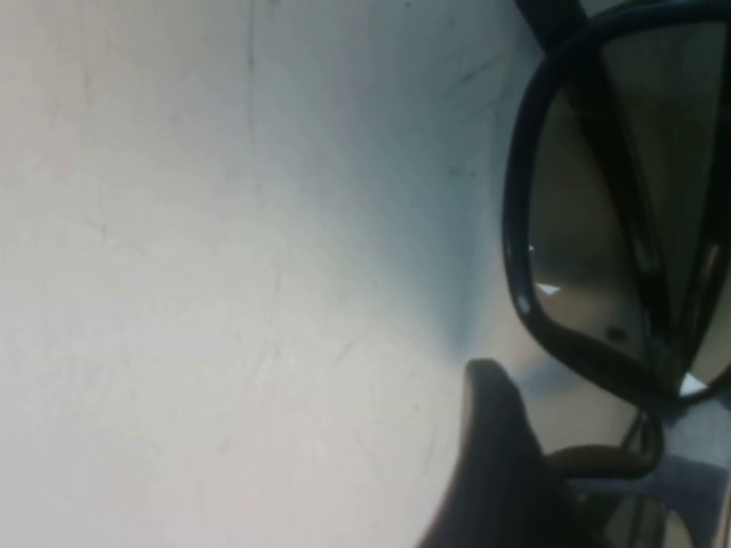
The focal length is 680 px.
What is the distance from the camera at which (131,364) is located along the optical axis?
0.430ft

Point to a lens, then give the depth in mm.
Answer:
(581,246), 129 mm

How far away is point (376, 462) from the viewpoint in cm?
14.5

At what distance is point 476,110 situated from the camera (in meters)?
0.117

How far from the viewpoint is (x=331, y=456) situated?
0.470 ft

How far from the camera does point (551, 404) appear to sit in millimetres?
142

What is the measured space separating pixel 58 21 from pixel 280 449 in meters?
0.088

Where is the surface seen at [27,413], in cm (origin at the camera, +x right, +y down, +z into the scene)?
(-6.3, 2.5, 13.3)

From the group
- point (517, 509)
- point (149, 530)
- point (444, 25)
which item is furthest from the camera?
point (149, 530)

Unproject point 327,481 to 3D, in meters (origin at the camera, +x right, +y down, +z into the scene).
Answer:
(-0.006, 0.042, 0.146)

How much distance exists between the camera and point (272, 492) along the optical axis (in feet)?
0.478

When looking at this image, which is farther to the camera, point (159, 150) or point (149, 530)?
point (149, 530)

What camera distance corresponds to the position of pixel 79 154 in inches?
4.53

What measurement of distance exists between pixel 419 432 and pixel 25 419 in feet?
0.255

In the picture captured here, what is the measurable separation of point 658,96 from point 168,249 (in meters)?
0.089

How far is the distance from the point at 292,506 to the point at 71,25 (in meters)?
0.101

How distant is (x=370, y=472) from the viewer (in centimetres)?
14.6

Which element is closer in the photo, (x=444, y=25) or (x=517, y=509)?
(x=517, y=509)
